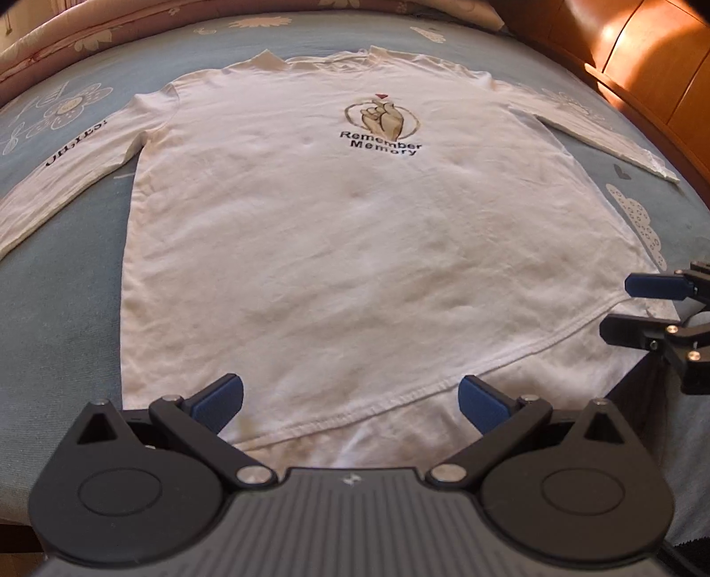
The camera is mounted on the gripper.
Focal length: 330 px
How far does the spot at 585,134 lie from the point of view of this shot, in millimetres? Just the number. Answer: 382
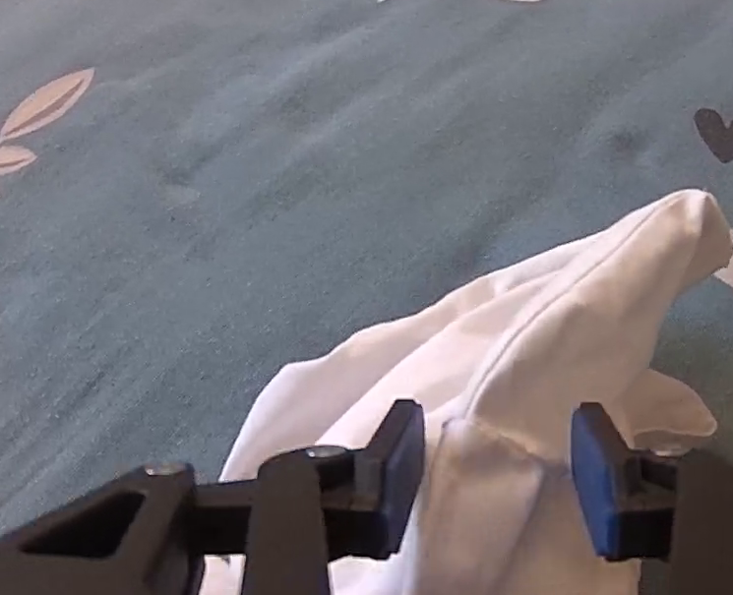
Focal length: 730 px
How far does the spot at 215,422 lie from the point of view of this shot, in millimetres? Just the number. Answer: 277
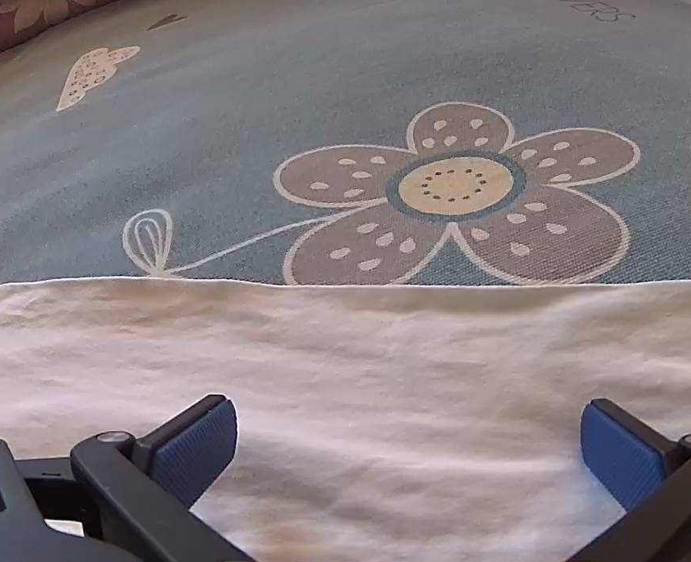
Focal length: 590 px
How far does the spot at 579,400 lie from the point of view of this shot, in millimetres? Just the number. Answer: 152
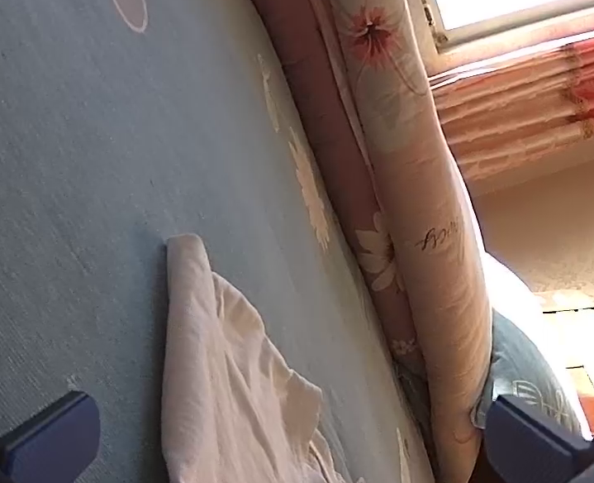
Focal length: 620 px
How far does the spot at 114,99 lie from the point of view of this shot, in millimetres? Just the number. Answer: 270
